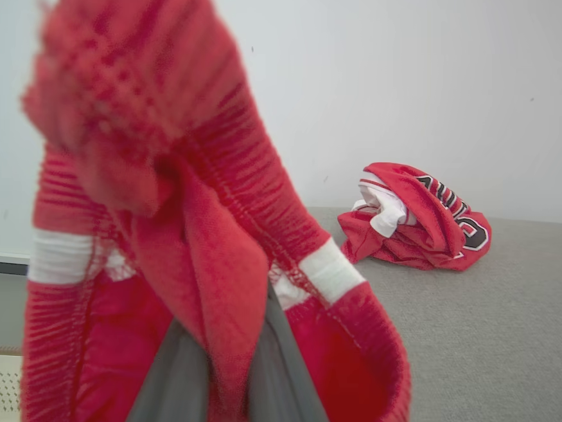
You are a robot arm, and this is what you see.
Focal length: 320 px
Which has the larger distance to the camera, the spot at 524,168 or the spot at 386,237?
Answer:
Given the spot at 524,168 and the spot at 386,237, the farther one from the lens is the spot at 524,168.
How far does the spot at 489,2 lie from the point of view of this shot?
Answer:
The distance from the camera to the spot at 489,2 is 603 millimetres.
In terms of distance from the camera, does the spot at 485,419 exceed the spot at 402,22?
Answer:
no
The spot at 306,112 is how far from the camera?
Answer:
From where the picture was taken, the spot at 306,112 is about 665 millimetres away.
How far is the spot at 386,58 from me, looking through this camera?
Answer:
The distance from the camera to the spot at 386,58 is 633 millimetres.
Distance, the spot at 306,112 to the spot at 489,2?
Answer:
The actual distance between the spot at 306,112 and the spot at 489,2 is close to 363 millimetres.
